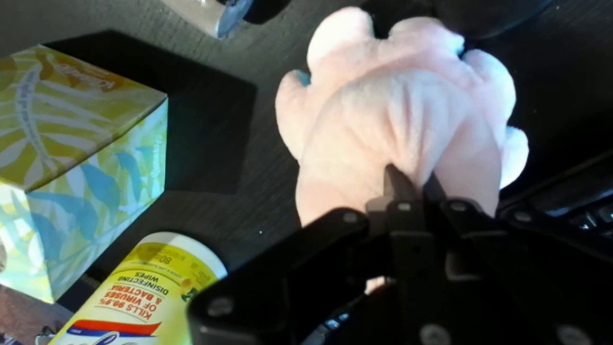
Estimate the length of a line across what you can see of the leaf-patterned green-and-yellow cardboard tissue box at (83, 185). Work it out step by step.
Real span ~ 16.0 cm
Opposite edges: (83, 62), (83, 271)
Span in pixels = 271 - 62 = 209 px
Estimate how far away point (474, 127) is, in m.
0.17
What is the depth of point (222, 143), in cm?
32.8
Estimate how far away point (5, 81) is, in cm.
26.5
